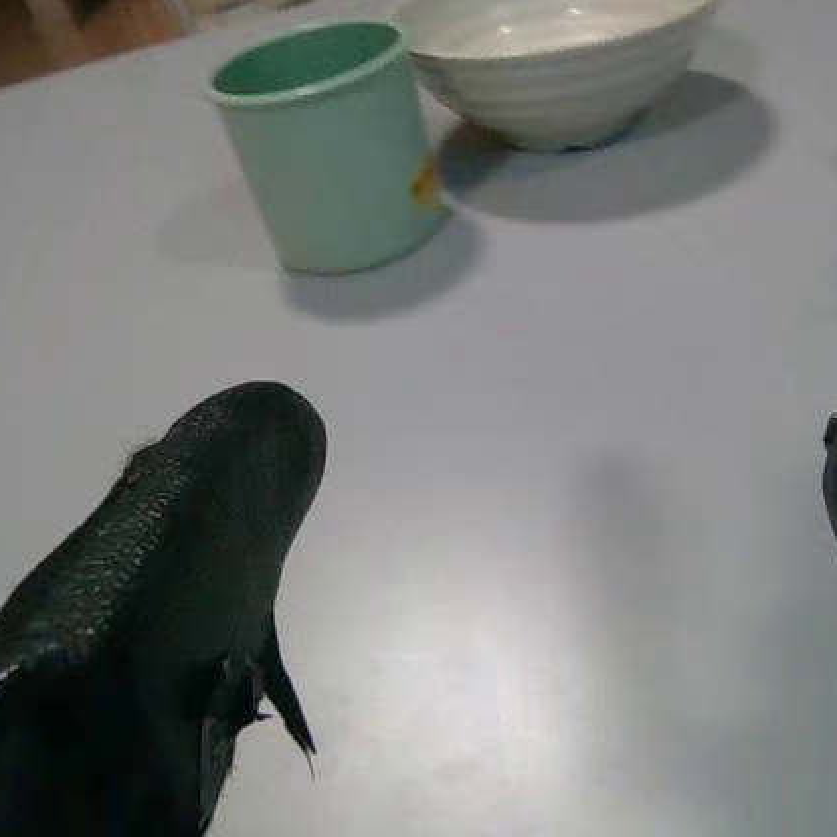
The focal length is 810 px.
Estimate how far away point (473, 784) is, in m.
0.171
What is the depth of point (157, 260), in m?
0.369
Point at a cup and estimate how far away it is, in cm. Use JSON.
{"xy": [327, 143], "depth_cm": 28.4}
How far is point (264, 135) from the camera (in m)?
0.281
